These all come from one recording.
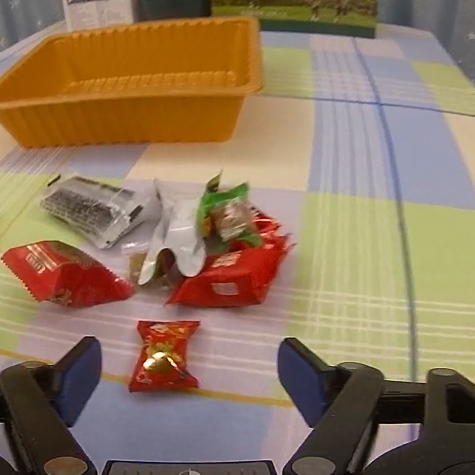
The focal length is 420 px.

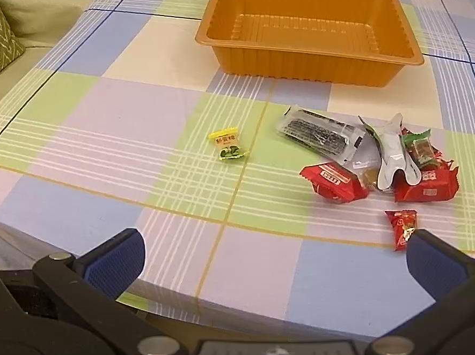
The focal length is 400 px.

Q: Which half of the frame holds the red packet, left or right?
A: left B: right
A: B
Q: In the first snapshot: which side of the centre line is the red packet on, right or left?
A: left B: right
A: A
